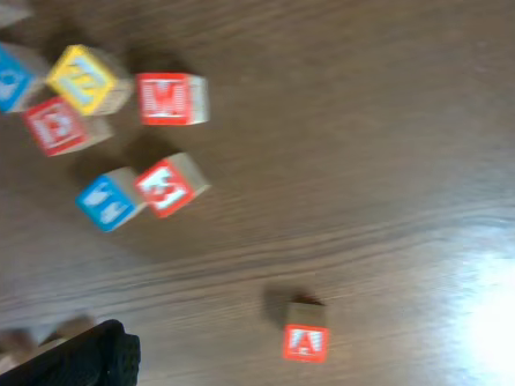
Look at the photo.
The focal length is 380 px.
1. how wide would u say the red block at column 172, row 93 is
1.2 inches
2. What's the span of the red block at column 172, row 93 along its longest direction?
1.7 inches
